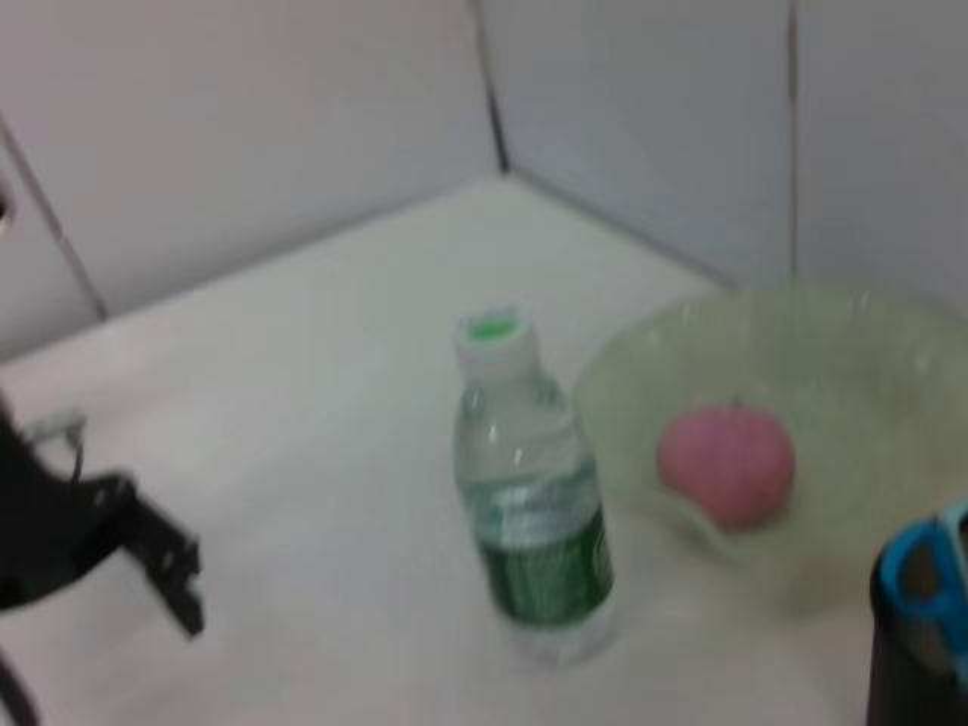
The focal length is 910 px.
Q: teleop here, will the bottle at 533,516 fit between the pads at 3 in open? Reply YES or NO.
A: YES
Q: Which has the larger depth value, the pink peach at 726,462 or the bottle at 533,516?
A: pink peach
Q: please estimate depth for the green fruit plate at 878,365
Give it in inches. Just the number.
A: 20.3
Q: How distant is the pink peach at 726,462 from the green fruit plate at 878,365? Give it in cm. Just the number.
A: 13.2
